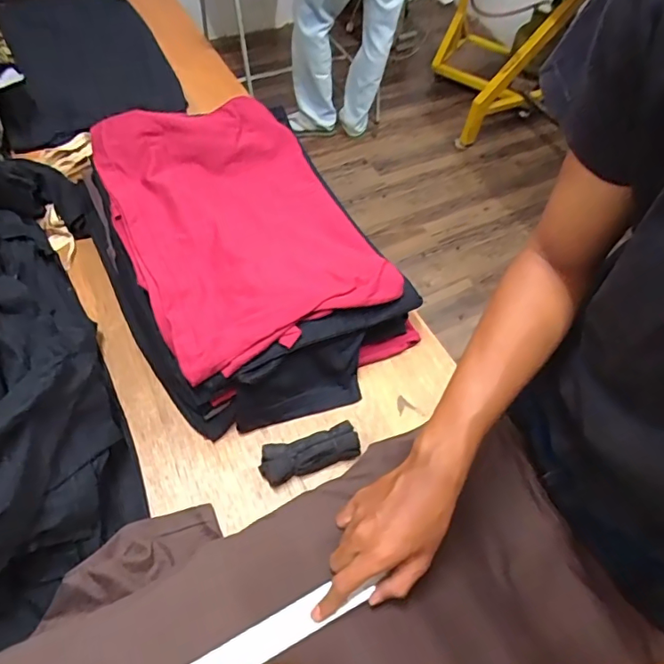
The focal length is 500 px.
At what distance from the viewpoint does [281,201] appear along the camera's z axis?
0.834 meters

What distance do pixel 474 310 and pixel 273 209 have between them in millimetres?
1154

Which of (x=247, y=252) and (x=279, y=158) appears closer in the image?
(x=247, y=252)

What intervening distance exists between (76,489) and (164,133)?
555 millimetres

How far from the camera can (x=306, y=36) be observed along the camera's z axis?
1.989 m

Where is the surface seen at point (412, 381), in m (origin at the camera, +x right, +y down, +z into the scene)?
(0.118, 0.072, 0.734)

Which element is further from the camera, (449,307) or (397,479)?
(449,307)

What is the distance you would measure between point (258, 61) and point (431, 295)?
1594 mm

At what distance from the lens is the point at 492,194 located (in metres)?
2.188

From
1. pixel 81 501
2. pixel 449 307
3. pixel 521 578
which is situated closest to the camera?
pixel 81 501

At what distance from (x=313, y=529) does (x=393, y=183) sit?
1857mm

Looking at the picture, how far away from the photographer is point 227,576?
497mm

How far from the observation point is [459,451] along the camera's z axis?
0.462m

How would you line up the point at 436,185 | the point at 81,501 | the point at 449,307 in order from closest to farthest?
the point at 81,501, the point at 449,307, the point at 436,185

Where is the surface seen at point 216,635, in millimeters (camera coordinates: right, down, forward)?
(-104, 273, 454)

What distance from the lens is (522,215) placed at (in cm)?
213.2

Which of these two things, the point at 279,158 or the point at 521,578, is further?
the point at 279,158

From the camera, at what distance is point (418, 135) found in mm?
2396

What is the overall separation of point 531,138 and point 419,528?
2.499 metres

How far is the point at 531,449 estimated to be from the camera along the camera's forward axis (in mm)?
652

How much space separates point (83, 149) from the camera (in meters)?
0.918

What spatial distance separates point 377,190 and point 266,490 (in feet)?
5.593

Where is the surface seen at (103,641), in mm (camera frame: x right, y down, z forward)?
(-205, 278, 457)
